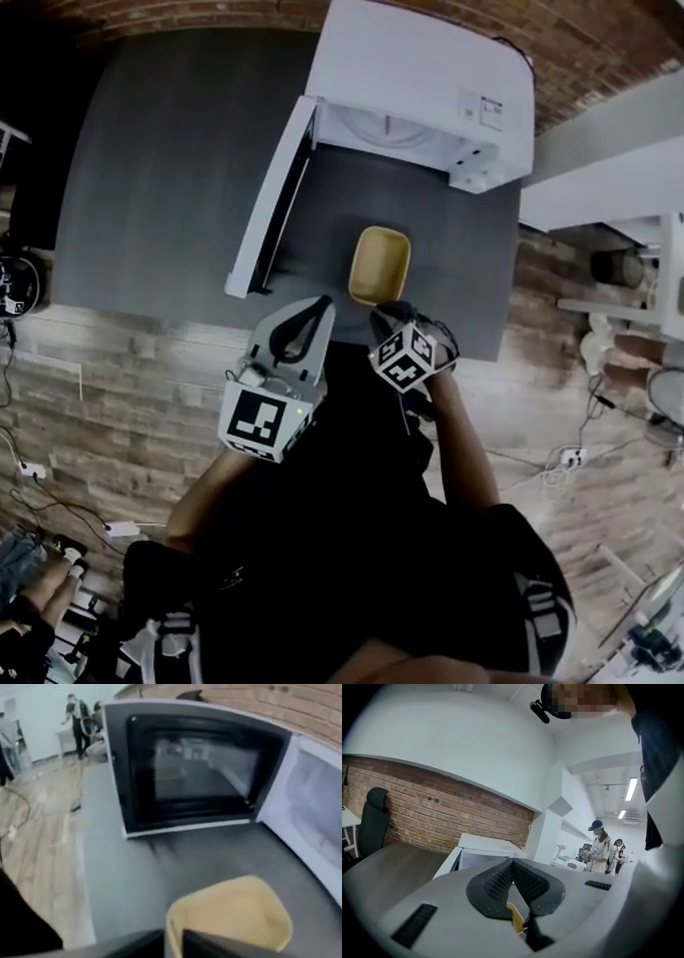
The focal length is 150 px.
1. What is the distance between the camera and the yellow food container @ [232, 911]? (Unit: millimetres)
194
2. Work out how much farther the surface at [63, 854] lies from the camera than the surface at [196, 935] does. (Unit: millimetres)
1306
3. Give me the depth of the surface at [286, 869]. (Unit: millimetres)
279
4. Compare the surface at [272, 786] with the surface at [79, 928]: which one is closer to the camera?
surface at [272, 786]
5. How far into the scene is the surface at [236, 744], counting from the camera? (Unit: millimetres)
262
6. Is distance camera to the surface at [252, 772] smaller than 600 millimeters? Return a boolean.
true
